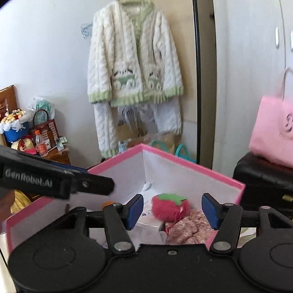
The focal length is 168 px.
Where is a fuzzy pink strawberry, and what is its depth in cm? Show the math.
Location: (169, 206)
Edge pixels: (151, 206), (190, 210)
Apparent size = sqrt((190 - 151)^2 + (210 - 206)^2) = 39 px
Actual size ≈ 6.1 cm
Depth = focal length * actual size / apparent size = 168 * 6.1 / 39 = 26.3 cm
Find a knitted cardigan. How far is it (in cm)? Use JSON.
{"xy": [133, 67], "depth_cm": 74.3}
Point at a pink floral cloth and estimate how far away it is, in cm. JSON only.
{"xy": [187, 229], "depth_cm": 21.3}
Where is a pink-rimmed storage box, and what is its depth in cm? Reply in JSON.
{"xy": [191, 164], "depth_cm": 24.7}
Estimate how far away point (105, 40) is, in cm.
61.5
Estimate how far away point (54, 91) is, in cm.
98.1
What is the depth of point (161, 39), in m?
0.773
